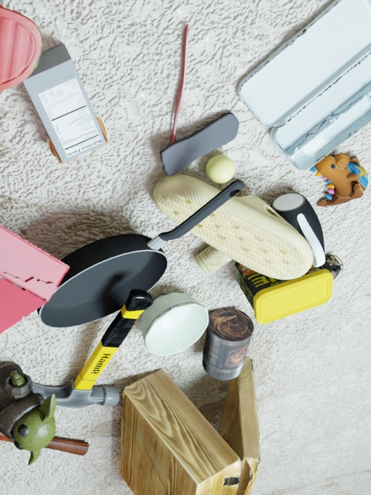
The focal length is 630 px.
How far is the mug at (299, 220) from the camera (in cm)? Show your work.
Endpoints: (279, 195), (325, 262)
Actual size ≈ 12.3 cm
Size in pixels = √((325 − 279)² + (262 − 195)²) = 81 px
Depth = focal length × actual size / size in pixels = 630 × 12.3 / 81 = 95.7 cm
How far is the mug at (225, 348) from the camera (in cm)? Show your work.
Endpoints: (233, 306), (221, 380)
Actual size ≈ 13.3 cm
Size in pixels = √((233 − 221)² + (380 − 306)²) = 75 px
Depth = focal length × actual size / size in pixels = 630 × 13.3 / 75 = 111.7 cm
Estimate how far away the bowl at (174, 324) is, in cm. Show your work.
Endpoints: (139, 323), (208, 323)
Actual size ≈ 11.4 cm
Size in pixels = 208 − 139 = 69 px
Depth = focal length × actual size / size in pixels = 630 × 11.4 / 69 = 104.1 cm
